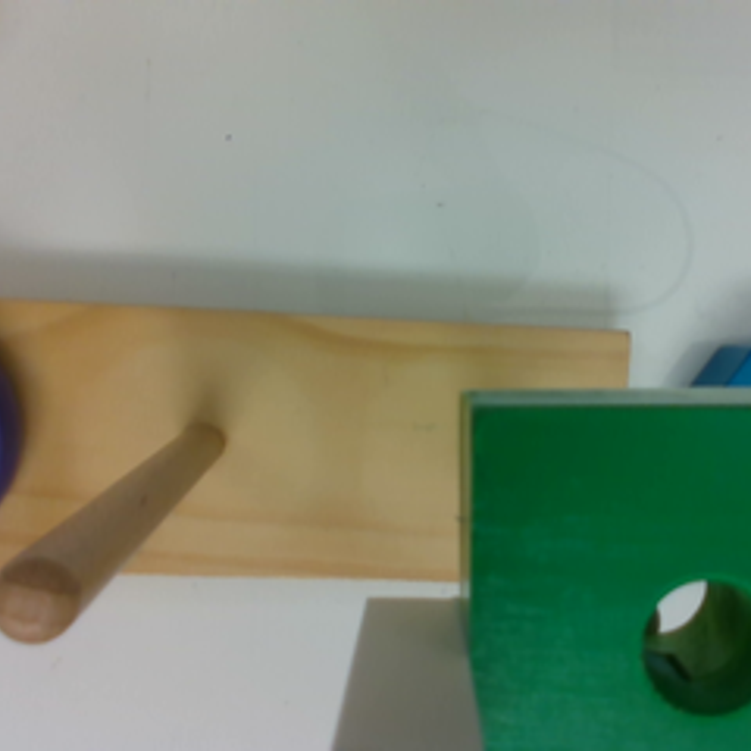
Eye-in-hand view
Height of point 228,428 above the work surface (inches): 0.8
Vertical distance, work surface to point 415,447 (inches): 0.8
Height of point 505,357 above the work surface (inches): 0.8
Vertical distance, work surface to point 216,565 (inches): 0.7
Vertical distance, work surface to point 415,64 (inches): 0.0
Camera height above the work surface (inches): 13.1
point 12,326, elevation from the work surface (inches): 0.8
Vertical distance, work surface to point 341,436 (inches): 0.8
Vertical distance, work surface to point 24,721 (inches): 0.0
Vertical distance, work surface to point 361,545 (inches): 0.8
